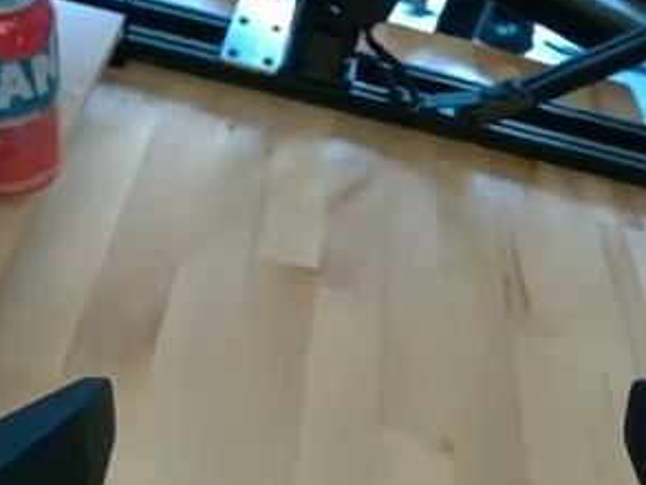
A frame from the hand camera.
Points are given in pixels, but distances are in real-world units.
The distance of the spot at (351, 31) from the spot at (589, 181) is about 252 millimetres.
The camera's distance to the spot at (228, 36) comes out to 627 millimetres.
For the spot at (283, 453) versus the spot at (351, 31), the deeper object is the spot at (351, 31).
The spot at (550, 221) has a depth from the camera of 600 millimetres.
